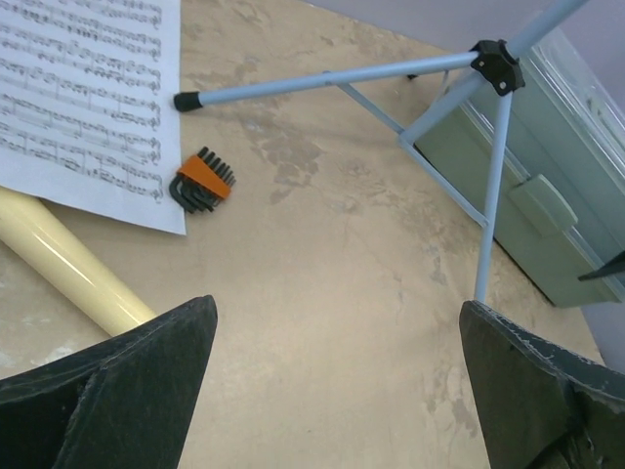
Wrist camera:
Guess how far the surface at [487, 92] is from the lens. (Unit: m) Somewhere near 0.529 meters.
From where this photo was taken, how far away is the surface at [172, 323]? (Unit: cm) Maybe 11.7 centimeters.
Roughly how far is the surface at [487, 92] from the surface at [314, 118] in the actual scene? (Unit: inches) The distance is about 9.0 inches.
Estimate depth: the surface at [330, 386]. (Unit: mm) Looks like 411 millimeters.
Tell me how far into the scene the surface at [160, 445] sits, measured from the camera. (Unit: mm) The camera is 110 millimeters from the surface at [160, 445].
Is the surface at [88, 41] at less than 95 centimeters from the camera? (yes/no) Yes
